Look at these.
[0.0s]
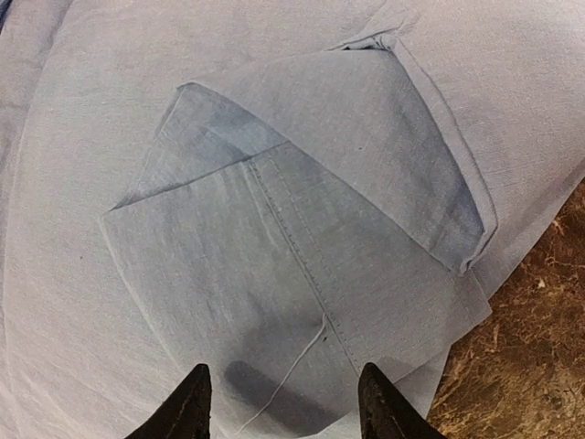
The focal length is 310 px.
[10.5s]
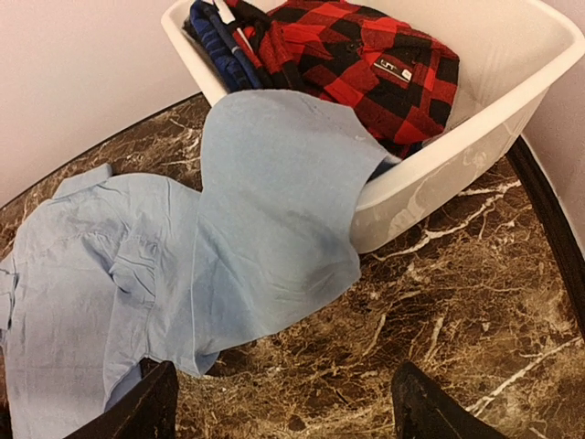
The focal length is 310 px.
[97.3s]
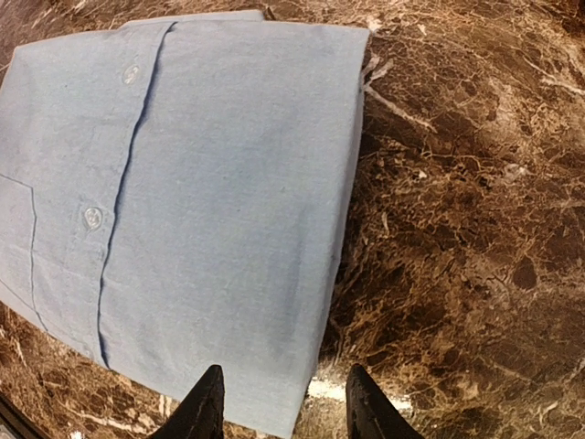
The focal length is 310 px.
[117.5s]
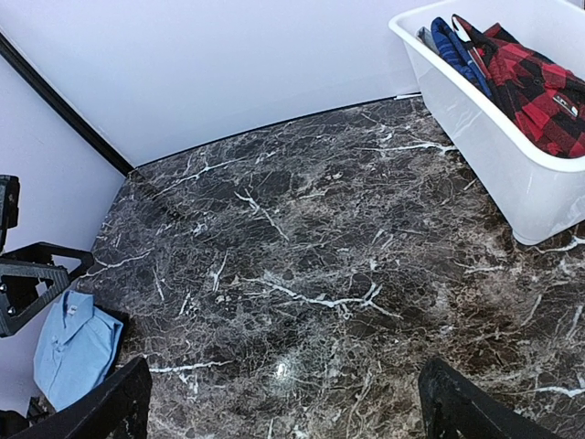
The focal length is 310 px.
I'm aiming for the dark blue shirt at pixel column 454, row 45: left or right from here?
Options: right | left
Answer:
right
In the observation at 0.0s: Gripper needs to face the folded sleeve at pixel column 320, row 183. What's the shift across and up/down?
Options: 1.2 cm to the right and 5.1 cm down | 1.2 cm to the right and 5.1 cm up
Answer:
1.2 cm to the right and 5.1 cm up
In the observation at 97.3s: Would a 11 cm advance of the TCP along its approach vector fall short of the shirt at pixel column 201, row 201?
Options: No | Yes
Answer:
No
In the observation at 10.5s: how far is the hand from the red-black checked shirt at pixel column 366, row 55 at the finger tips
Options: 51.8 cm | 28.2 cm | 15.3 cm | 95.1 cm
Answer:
28.2 cm
